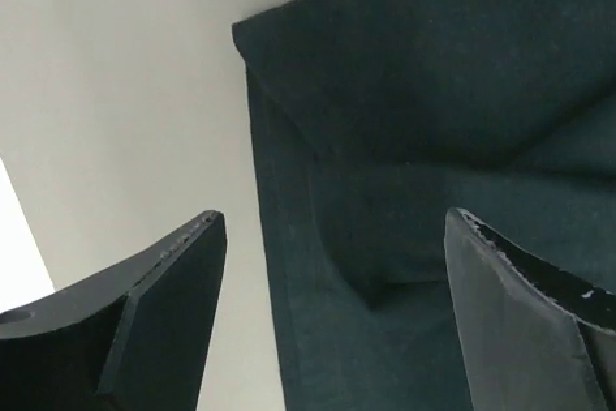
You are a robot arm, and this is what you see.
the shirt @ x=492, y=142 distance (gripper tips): 3 in.
